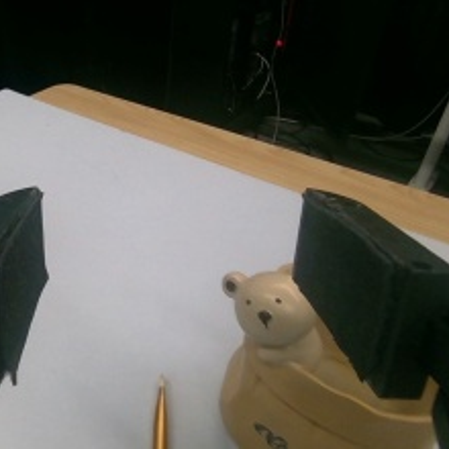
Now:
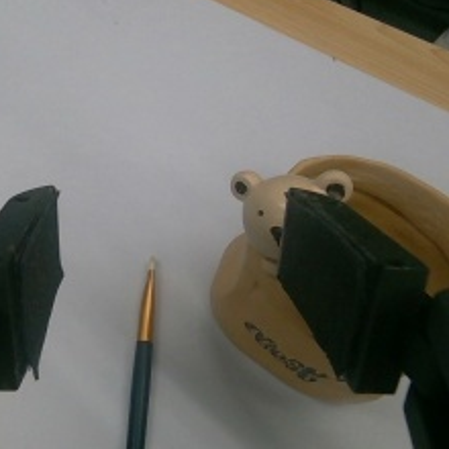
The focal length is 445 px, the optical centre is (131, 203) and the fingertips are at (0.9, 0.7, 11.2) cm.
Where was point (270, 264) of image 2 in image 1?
[267, 351]
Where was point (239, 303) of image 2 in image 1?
[245, 404]
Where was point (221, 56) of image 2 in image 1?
[208, 199]
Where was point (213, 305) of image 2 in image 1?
[223, 416]
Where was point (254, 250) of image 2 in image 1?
[251, 341]
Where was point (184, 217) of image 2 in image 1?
[187, 338]
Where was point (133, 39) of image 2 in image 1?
[132, 190]
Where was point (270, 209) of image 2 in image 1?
[256, 297]
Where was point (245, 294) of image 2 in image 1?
[250, 393]
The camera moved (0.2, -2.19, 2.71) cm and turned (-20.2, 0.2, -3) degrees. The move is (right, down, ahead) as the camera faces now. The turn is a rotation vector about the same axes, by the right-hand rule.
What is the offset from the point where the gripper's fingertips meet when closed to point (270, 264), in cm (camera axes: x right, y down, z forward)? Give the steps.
Same point in image 1: (267, 351)
Lens distortion: small
Without the rotation = (267, 351) rotated by (20.2, -0.2, 3) degrees = (255, 195)
Shift in y = 195 - 264 = -69 px
Pixels from centre = 195 - 203 = -8 px
Depth = (focal length * move down - pixels from centre * move ahead) / shift = (445 * (-2.19) - (-8) * 2.71) / (-69) = (-974.55 - (-21.68)) / (-69) = -952.87 / (-69) = 13.8 cm
Right of the camera = (x - centre x) * depth / focal length = (270 - 131) * 13.8 / 445 = 4.3 cm
Down from the camera = (y - centre y) * depth / focal length = (264 - 203) * 13.8 / 445 = 1.9 cm
From the fingertips = (right, down, depth) - fingertips = (4.3, 1.9, 13.8) - (0.9, 0.7, 11.2) = (3.4, 1.2, 2.6) cm
Is that point where the fingertips would close? no
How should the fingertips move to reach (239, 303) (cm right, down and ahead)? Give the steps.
Same point in image 1: (245, 404)
Lens distortion: small
Without the rotation = (245, 404) rotated by (20.2, -0.2, 3) degrees = (228, 240)
Shift in y = 240 - 303 = -63 px
Pixels from centre = 240 - 203 = 37 px
Depth = (focal length * move down - pixels from centre * move ahead) / shift = (445 * (-2.19) - 37 * 2.71) / (-63) = (-974.55 - 100.27) / (-63) = -1074.82 / (-63) = 17.1 cm
Right of the camera = (x - centre x) * depth / focal length = (239 - 131) * 17.1 / 445 = 4.2 cm
Down from the camera = (y - centre y) * depth / focal length = (303 - 203) * 17.1 / 445 = 3.8 cm
From the fingertips = (right, down, depth) - fingertips = (4.2, 3.8, 17.1) - (0.9, 0.7, 11.2) = (3.3, 3.1, 5.9) cm
Is that point where the fingertips would close? no
